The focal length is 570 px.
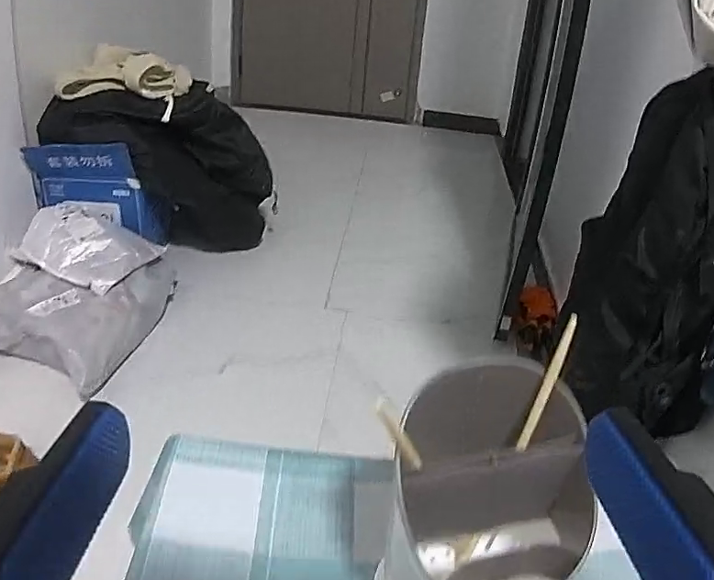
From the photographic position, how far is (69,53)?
1239mm

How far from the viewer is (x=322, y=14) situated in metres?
2.258

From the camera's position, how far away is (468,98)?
7.884ft

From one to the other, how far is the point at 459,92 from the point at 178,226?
1547 mm

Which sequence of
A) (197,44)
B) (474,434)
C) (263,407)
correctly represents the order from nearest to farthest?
(474,434) < (263,407) < (197,44)

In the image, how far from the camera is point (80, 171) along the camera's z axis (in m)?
1.160

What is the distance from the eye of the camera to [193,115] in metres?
1.228

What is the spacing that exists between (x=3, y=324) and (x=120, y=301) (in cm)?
26.2

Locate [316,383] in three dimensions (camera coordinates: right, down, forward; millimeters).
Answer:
(-81, 185, 1115)

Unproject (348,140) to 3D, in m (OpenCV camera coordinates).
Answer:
(-0.035, -0.604, 2.248)

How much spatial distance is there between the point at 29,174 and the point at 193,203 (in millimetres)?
415

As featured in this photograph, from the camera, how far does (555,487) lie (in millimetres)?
299

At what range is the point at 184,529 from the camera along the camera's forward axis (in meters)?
0.375

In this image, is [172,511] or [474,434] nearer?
[474,434]

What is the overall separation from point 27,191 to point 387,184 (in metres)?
1.167

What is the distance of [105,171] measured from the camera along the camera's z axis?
1163 mm

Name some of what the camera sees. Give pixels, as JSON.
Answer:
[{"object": "metal holder", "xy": [487, 551]}]

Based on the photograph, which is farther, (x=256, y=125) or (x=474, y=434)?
(x=256, y=125)
